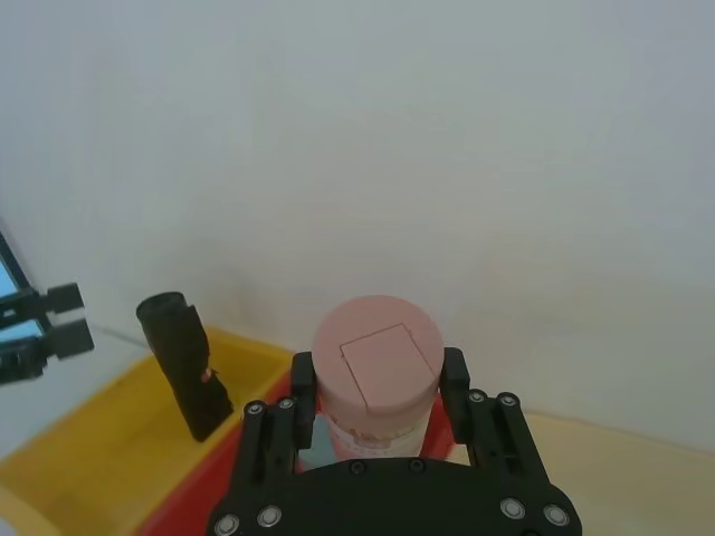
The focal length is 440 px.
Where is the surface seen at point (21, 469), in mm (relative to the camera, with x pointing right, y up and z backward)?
(-311, -189, -410)

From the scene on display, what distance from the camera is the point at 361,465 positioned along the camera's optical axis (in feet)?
0.370

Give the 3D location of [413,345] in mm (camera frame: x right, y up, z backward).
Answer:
(22, -29, -163)

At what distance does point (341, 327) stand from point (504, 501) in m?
0.085

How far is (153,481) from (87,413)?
0.098 meters

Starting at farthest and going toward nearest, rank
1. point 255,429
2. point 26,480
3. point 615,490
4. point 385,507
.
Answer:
point 26,480
point 615,490
point 255,429
point 385,507

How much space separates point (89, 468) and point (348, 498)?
47.4 centimetres

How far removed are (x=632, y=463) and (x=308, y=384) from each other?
0.274 metres

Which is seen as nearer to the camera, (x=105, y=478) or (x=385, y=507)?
(x=385, y=507)

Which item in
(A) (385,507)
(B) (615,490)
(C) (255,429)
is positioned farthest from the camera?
(B) (615,490)

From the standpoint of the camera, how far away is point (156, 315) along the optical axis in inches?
14.27

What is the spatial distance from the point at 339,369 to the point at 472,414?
4.8 cm

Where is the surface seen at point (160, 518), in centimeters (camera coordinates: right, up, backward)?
(-13.8, -18.0, -31.2)

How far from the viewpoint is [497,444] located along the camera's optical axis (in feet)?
0.427

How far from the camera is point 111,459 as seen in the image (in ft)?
1.541

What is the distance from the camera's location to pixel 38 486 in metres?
0.421

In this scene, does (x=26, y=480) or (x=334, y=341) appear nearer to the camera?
(x=334, y=341)

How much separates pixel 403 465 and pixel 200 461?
11.39 inches

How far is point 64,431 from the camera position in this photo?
43.5 centimetres

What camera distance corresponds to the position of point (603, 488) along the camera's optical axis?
0.303m

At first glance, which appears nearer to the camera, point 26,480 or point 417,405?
point 417,405

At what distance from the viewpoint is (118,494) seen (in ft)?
1.423

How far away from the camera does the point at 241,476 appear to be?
12.3 cm
